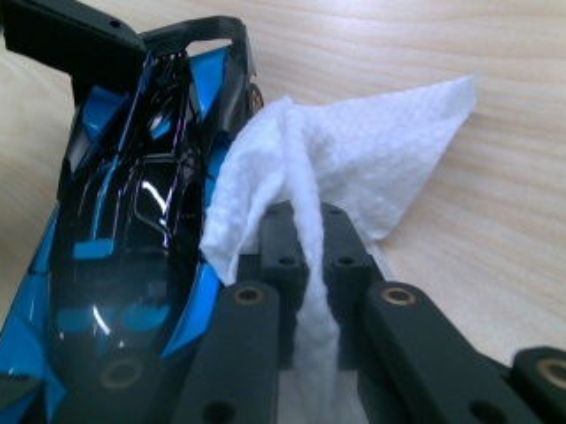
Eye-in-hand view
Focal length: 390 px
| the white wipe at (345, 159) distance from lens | 9.4 cm |
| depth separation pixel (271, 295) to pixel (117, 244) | 2.8 cm |
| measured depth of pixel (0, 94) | 20.3 cm |
